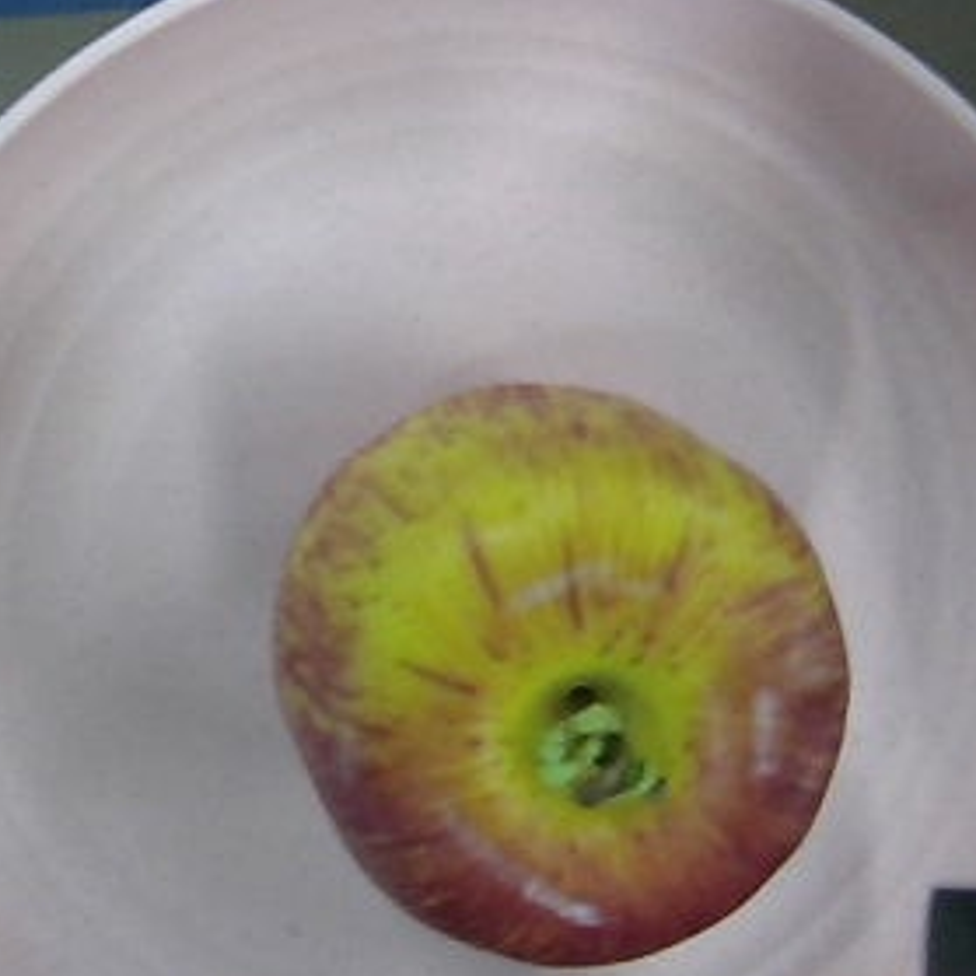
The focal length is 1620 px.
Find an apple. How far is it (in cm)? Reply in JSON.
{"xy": [564, 655], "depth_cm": 18.7}
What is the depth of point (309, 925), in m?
0.26
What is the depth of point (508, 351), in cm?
24.8
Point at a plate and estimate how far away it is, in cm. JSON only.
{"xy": [400, 166], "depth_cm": 24.2}
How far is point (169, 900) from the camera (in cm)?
25.8
